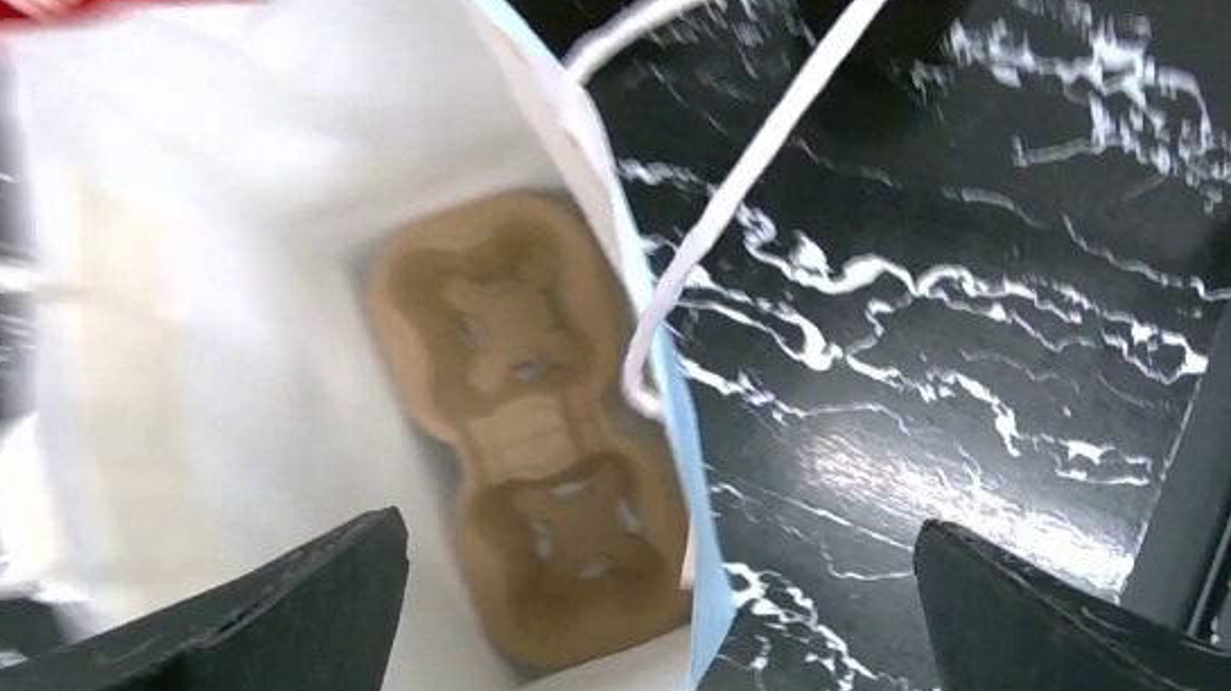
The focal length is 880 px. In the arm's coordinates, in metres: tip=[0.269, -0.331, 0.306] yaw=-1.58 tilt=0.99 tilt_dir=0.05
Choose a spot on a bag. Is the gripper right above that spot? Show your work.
Bag: pixel (217, 156)
Where the gripper would land: (729, 539)
Offset right in the picture ≈ -0.153 m
Offset up in the picture ≈ 0.119 m
Picture right, in the arm's axes = (cos(yaw), sin(yaw)) = (cos(-1.58), sin(-1.58)) = (-0.009, -1.000)
Picture up, in the arm's axes = (-sin(yaw), cos(yaw)) = (1.000, -0.009)
Move = offset right · picture right + offset up · picture up = -0.153 · (-0.009, -1.000) + 0.119 · (1.000, -0.009) = (0.120, 0.152) m
New position = tip + move = (0.269, -0.331) + (0.120, 0.152) = (0.389, -0.179) m
Length of the move = √(0.120² + 0.152²) = 0.194 m
Lined up (within 0.02 m)? 0.194 ≥ 0.02, so no
